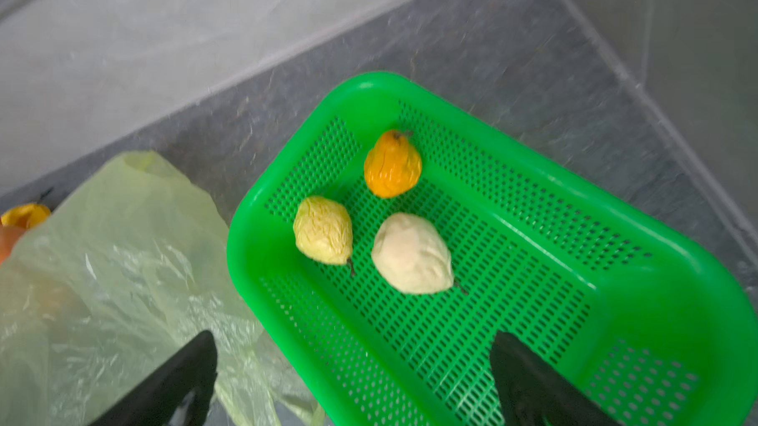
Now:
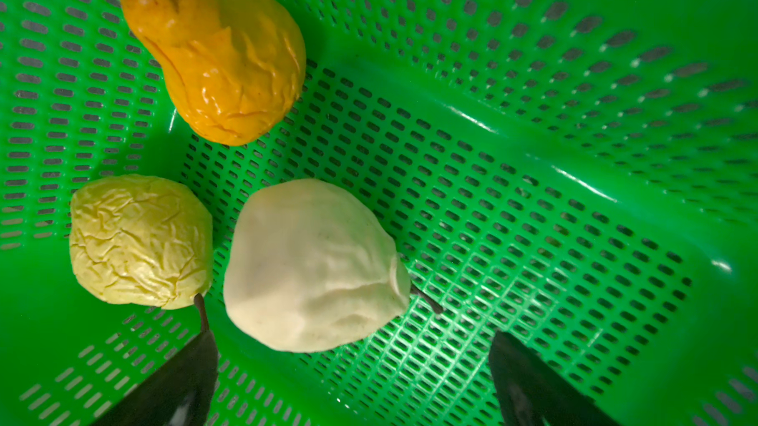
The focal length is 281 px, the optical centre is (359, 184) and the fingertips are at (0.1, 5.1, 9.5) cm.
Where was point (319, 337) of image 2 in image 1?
[417, 285]
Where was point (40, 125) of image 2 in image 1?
[310, 167]
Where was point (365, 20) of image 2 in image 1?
[449, 163]
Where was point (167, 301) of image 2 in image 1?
[336, 255]
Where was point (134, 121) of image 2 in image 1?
[330, 177]
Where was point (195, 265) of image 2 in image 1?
[350, 243]
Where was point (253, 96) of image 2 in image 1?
[403, 177]
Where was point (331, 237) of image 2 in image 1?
[428, 243]
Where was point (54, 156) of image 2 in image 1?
[305, 181]
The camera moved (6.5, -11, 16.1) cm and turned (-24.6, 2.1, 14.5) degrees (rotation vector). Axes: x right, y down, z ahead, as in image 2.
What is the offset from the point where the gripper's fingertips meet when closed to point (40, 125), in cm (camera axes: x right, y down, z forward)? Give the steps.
Same point in image 1: (310, 167)
Lens distortion: small
With the camera's turn undone = (310, 167) rotated by (24.6, -2.1, -14.5) degrees = (273, 52)
Parallax in x = 273 − 40 = 233 px
Pixels from centre = 273 − 359 = -86 px
Depth = (focal length × move right − pixels from centre × move ahead) ÷ parallax = (281 × 6.5 − (-86) × 16.1) ÷ 233 = (1826.5 − (-1384.6)) ÷ 233 = 3211.1 ÷ 233 = 13.8 cm
Right of the camera ≈ -15.7 cm
Down from the camera ≈ -2.7 cm
From the fingertips = (right, down, depth) − fingertips = (-15.7, -2.7, 13.8) − (0.1, 5.1, 9.5) = (-15.8, -7.8, 4.3) cm
Would the fingertips close on that exact spot? no
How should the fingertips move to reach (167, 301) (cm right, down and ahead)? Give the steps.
Same point in image 1: (336, 255)
Lens distortion: small
With the camera's turn undone = (336, 255) rotated by (24.6, -2.1, -14.5) degrees = (329, 138)
Parallax in y = 138 − 301 = -163 px
Pixels from centre = 138 − 184 = -46 px
Depth = (focal length × move down − pixels from centre × move ahead) ÷ parallax = (281 × (-11) − (-46) × 16.1) ÷ (-163) = (-3091 − (-740.6)) ÷ (-163) = -2350.4 ÷ (-163) = 14.4 cm
Right of the camera ≈ -9.8 cm
Down from the camera ≈ 5.7 cm
From the fingertips = (right, down, depth) − fingertips = (-9.8, 5.7, 14.4) − (0.1, 5.1, 9.5) = (-9.9, 0.6, 4.9) cm
Would the fingertips close on that exact spot? no
